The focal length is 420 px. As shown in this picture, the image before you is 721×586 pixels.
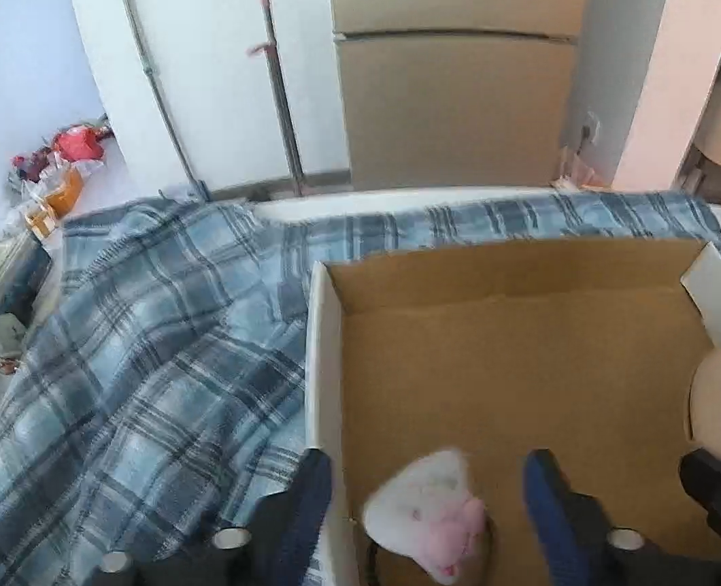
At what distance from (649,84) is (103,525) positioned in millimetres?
1300

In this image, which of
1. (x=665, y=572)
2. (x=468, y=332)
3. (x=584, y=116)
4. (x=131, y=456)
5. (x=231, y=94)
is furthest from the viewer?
(x=231, y=94)

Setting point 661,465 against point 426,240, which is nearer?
point 661,465

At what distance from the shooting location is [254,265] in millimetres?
272

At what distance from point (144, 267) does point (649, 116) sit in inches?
48.86

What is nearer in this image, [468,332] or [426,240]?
[468,332]

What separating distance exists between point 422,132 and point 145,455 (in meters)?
0.92

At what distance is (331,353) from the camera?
192mm

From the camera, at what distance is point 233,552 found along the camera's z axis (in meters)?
0.07

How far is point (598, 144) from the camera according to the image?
1.14m

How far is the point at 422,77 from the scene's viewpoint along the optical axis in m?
0.82

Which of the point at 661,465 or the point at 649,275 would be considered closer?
the point at 661,465

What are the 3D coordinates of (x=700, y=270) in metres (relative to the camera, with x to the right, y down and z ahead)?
(0.217, -0.023, 0.205)

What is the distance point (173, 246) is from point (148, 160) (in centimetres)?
152.9

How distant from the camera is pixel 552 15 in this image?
2.235 ft

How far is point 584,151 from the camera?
1.24m

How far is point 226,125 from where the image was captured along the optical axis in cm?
142.6

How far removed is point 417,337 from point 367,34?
79.1 centimetres

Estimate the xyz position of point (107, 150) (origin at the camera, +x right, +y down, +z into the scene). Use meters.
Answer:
(-1.779, -1.029, 2.395)

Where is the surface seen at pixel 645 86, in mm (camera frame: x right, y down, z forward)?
(725, -595, 834)

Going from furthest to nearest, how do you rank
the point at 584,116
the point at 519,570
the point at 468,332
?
the point at 584,116 → the point at 468,332 → the point at 519,570

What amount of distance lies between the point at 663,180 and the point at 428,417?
53.12 inches

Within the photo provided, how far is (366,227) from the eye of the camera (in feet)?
0.91
